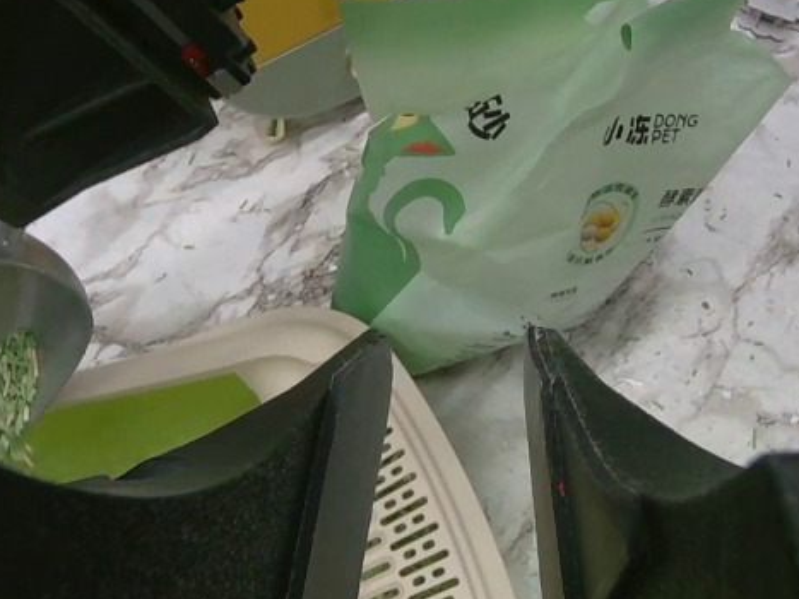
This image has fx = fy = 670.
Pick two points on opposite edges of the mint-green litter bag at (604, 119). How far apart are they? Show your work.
True size: about 24.4 cm
Opposite edges: (351, 197), (778, 66)
Apparent size = sqrt((778 - 351)^2 + (197 - 66)^2) = 447 px
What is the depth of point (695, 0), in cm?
23.6
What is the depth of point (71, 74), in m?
0.187
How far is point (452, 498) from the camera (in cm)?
33.4
